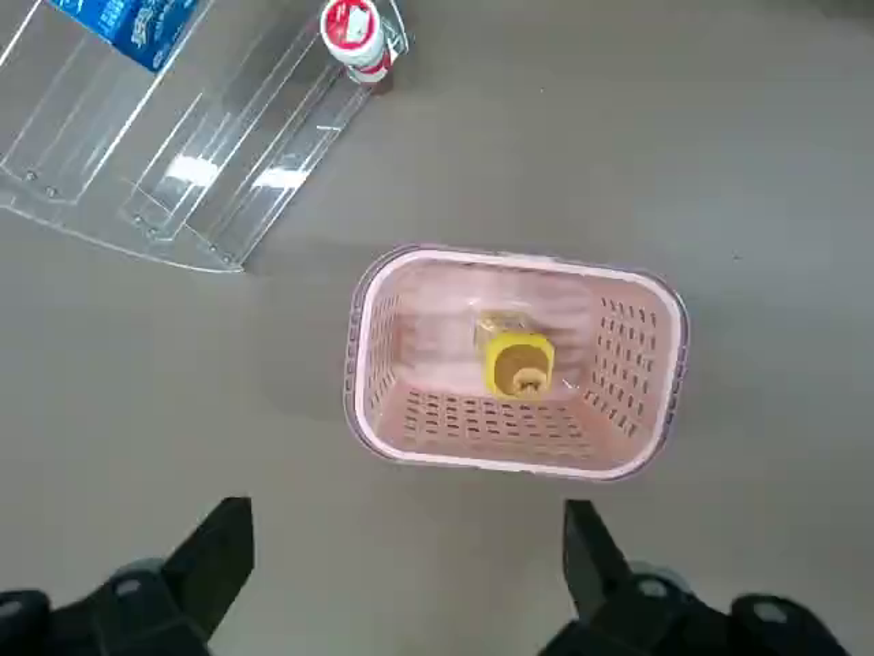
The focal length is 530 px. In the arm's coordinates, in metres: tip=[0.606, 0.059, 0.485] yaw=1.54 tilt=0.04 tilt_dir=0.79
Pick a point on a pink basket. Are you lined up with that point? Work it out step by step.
Pink basket: pixel (419, 406)
Where the gripper would land: (425, 314)
Offset right in the image ~ -0.007 m
Offset up in the image ~ -0.098 m
Image right, in the arm's axes = (cos(yaw), sin(yaw)) = (cos(1.54), sin(1.54)) = (0.031, 1.000)
Image up, in the arm's axes = (-sin(yaw), cos(yaw)) = (-1.000, 0.031)
Move = offset right * image right + offset up * image up = -0.007 * (0.031, 1.000) + (-0.098) * (-1.000, 0.031) = (0.098, -0.010) m
New position = tip + move = (0.606, 0.059) + (0.098, -0.010) = (0.704, 0.049) m
Distance to move = sqrt(0.098**2 + (-0.010)**2) = 0.099 m
Lined up (within 0.02 m)? 0.099 >= 0.02, so no
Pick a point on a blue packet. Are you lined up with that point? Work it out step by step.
Blue packet: pixel (144, 28)
Where the gripper would land: (425, 314)
Offset right in the image ~ -0.190 m
Offset up in the image ~ 0.227 m
Image right, in the arm's axes = (cos(yaw), sin(yaw)) = (cos(1.54), sin(1.54)) = (0.031, 1.000)
Image up, in the arm's axes = (-sin(yaw), cos(yaw)) = (-1.000, 0.031)
Move = offset right * image right + offset up * image up = -0.190 * (0.031, 1.000) + 0.227 * (-1.000, 0.031) = (-0.233, -0.183) m
New position = tip + move = (0.606, 0.059) + (-0.233, -0.183) = (0.373, -0.124) m
Distance to move = sqrt((-0.233)**2 + (-0.183)**2) = 0.296 m
Lined up (within 0.02 m)? 0.296 >= 0.02, so no
